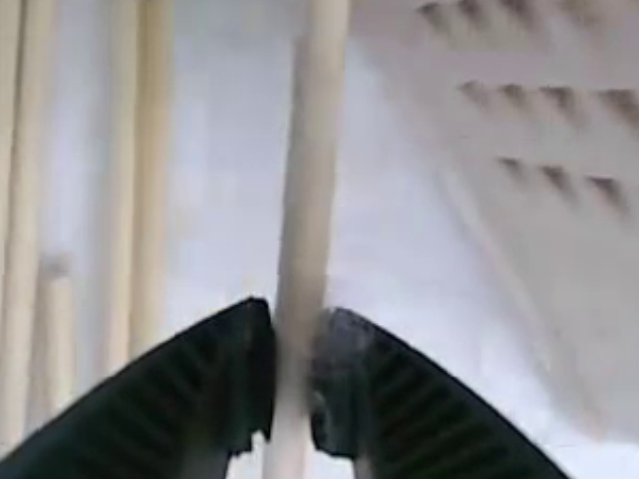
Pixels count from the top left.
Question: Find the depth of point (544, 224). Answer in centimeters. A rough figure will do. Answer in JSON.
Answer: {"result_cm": 22}

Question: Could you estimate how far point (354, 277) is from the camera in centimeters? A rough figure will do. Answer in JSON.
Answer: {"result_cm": 24}

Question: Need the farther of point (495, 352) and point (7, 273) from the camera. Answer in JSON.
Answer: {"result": "point (495, 352)"}

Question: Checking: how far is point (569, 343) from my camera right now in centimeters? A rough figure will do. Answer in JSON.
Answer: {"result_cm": 24}

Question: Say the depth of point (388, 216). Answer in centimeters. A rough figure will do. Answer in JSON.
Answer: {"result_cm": 24}

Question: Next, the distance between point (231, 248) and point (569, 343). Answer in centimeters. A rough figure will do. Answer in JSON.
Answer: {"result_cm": 9}

